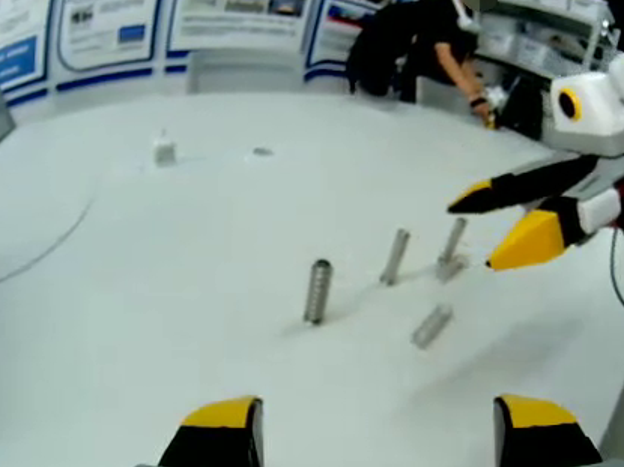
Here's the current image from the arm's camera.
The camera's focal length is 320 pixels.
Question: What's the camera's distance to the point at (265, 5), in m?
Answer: ~1.718 m

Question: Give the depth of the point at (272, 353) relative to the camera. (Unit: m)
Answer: ~0.216 m

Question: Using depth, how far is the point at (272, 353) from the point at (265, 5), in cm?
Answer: ~221.7 cm

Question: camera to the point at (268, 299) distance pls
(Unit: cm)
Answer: ~25.9 cm

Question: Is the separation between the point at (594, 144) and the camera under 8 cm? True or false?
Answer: false

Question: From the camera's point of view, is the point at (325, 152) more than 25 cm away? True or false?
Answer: true

